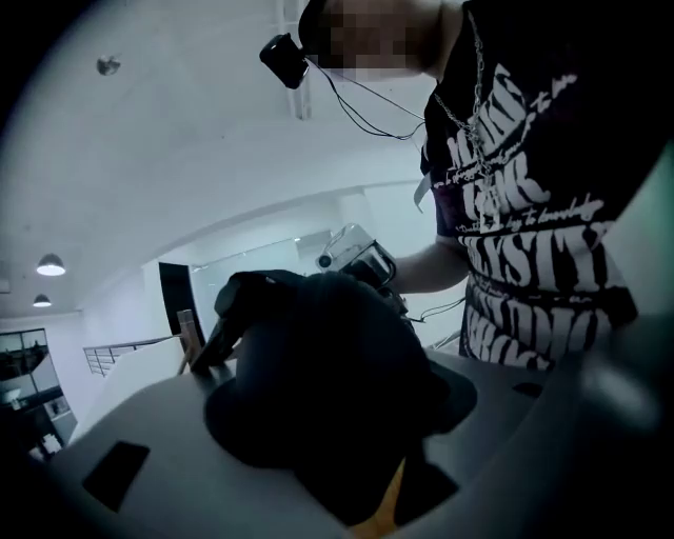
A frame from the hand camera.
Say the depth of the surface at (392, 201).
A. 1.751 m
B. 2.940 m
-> A
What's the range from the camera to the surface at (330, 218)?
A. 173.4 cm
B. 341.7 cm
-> B
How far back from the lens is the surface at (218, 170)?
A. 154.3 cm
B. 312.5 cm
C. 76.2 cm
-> A
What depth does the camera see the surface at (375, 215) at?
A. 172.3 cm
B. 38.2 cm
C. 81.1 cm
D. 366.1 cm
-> A
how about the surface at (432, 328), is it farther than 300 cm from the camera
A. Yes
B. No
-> B
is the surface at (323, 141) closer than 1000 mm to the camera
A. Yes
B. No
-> B
